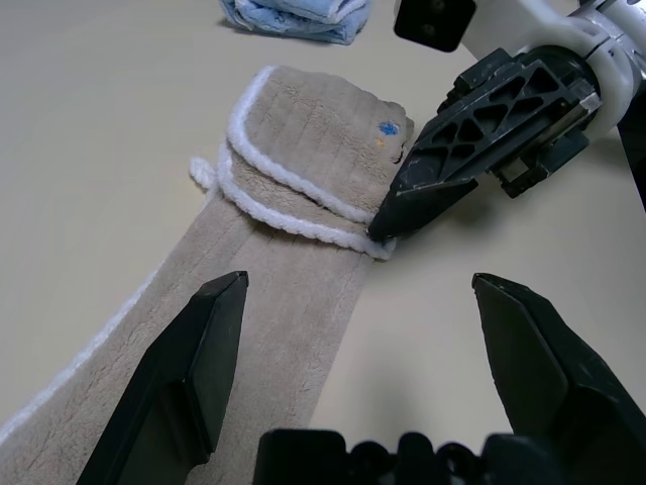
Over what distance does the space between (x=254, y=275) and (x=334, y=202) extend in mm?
64

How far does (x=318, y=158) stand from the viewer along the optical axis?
9.91 inches

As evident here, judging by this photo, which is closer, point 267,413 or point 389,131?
point 267,413

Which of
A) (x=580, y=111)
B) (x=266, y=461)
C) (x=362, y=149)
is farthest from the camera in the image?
(x=362, y=149)

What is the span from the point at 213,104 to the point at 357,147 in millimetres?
166

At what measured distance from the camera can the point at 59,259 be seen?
0.756ft

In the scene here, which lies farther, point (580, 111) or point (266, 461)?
point (580, 111)

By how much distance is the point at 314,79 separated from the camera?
0.880 ft

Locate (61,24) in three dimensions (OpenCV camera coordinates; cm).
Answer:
(-32.0, -26.8, 47.9)

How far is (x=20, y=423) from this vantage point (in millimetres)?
164

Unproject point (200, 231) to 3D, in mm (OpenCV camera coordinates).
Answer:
(-72, -7, 231)

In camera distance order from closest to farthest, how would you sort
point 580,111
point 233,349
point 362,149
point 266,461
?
point 266,461, point 233,349, point 580,111, point 362,149

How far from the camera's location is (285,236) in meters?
0.23

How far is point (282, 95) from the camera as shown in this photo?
10.12 inches

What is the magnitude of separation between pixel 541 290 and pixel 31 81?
47.2 centimetres

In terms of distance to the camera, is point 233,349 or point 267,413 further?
point 267,413

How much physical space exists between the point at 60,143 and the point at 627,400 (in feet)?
1.21

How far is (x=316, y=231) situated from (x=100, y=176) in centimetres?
17.1

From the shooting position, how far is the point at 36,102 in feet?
1.16

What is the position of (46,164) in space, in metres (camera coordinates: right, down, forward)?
(-0.205, -0.060, 0.292)

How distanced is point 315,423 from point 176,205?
0.545ft

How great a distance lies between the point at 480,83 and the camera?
0.20 m

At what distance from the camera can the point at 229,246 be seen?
0.23 m
